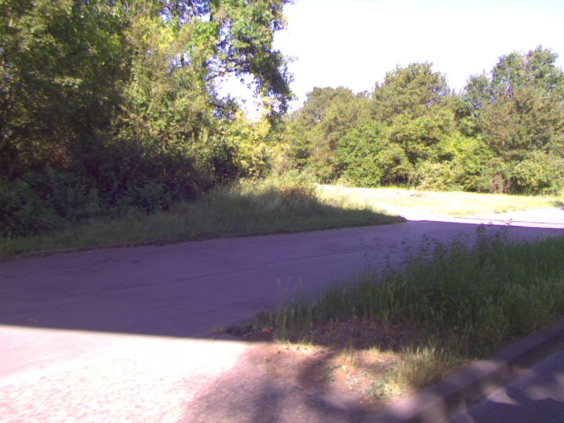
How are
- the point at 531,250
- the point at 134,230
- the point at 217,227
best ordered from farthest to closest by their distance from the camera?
the point at 217,227
the point at 134,230
the point at 531,250

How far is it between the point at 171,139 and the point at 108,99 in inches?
94.9

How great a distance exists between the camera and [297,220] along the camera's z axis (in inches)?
450

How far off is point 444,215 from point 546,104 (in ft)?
74.1

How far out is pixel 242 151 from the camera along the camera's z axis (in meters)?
14.6

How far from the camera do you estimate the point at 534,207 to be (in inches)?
823

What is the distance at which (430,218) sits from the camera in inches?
575

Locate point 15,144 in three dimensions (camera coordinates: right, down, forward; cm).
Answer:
(-619, -149, 1065)

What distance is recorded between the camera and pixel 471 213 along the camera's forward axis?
16.6 meters

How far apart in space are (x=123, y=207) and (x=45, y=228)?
2.48 metres

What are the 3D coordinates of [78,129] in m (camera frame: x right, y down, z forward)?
(-5.64, -2.18, 12.76)

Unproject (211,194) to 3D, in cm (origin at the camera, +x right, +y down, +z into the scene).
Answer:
(-183, -43, 1222)

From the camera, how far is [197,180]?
1315 cm

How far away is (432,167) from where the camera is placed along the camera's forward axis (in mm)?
38321

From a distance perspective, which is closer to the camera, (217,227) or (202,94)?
(217,227)

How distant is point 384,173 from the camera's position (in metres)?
41.2

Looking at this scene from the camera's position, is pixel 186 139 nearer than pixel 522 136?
Yes

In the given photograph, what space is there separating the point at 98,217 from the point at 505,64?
153 ft

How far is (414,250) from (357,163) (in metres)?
35.9

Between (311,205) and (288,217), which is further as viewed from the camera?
(311,205)

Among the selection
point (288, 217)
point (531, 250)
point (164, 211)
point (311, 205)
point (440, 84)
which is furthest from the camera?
point (440, 84)

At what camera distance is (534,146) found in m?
34.3

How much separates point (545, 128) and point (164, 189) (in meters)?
30.9
